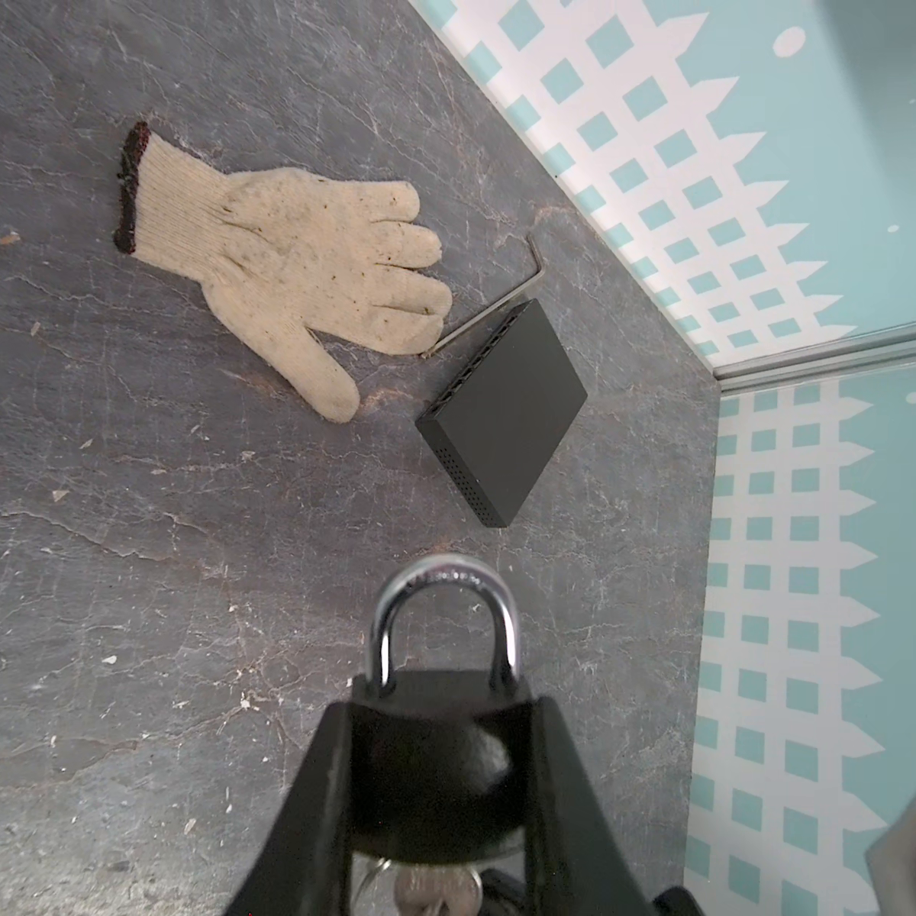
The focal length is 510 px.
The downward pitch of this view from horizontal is 48 deg.
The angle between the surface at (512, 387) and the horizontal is 1 deg.
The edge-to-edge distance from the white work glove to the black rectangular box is 2.9 centimeters.
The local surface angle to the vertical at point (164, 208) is 85 deg.
